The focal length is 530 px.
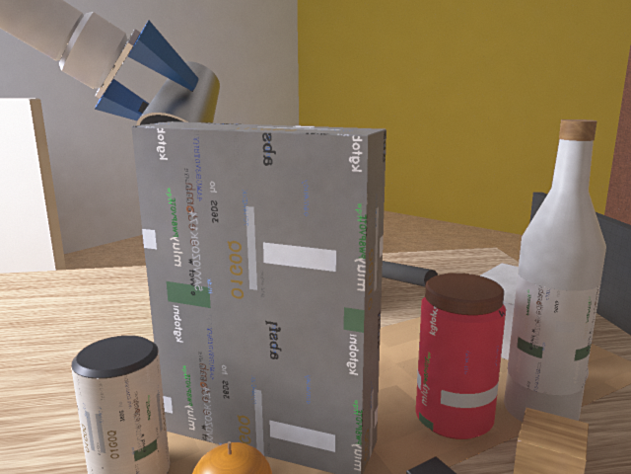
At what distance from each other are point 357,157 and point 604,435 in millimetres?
383

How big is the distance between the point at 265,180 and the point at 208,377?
199 millimetres

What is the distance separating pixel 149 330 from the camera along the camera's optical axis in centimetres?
74.7

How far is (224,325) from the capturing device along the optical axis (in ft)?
1.53

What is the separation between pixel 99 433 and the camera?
1.385 ft

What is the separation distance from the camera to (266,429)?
482 mm

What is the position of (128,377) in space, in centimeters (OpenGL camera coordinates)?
(-14.4, -10.8, -41.4)

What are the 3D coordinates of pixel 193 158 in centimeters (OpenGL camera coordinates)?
(-9.9, 6.4, -43.3)

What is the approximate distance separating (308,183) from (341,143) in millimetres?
41

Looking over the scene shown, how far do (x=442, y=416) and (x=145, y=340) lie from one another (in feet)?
0.93

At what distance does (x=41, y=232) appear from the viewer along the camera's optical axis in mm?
1606

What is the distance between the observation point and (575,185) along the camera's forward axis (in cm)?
47.2

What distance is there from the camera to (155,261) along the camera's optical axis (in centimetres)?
47.6

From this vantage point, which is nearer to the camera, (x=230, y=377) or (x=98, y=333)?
(x=230, y=377)

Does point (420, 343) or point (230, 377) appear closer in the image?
point (230, 377)

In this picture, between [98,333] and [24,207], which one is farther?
[24,207]

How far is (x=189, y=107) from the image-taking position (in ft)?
1.74
